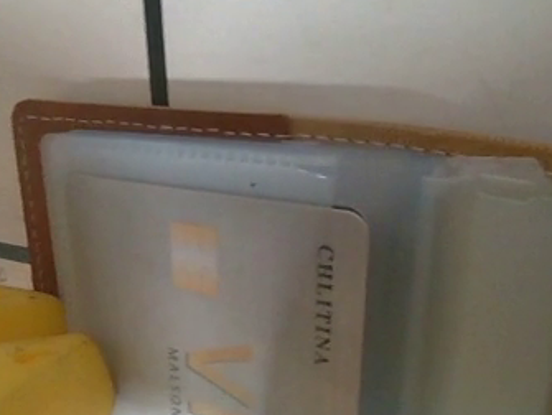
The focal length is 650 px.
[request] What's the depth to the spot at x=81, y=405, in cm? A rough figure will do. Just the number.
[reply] 10
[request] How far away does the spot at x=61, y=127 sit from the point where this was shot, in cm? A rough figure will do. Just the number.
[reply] 12
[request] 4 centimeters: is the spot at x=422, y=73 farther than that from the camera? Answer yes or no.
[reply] yes
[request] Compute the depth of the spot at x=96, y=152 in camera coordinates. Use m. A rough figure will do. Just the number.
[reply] 0.11
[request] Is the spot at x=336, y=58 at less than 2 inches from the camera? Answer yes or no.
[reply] no
